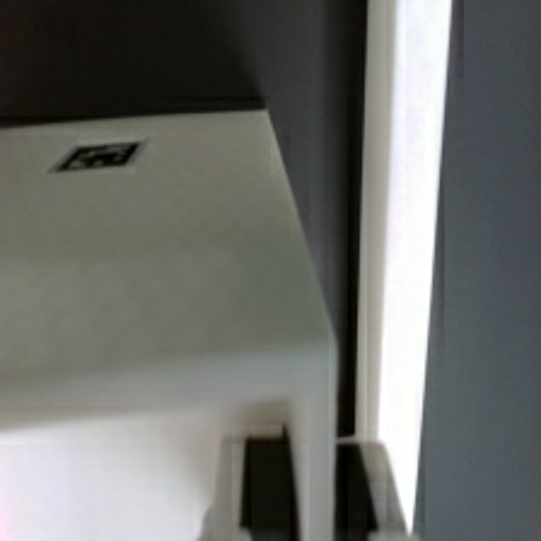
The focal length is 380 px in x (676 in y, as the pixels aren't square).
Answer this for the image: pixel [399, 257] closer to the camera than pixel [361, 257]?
yes
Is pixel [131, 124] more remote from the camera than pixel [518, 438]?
no
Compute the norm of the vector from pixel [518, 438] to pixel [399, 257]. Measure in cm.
12.4
